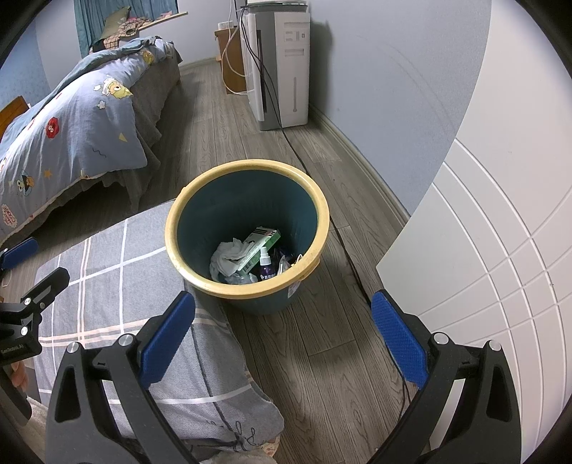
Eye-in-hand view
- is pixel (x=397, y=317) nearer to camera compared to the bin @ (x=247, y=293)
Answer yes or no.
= Yes.
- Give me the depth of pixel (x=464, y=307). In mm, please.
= 246
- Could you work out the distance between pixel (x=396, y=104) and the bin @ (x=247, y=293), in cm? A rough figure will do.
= 58
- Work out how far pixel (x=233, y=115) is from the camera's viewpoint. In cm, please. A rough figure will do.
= 108
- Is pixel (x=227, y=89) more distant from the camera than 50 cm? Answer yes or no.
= Yes.
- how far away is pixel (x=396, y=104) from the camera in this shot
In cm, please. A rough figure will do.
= 45
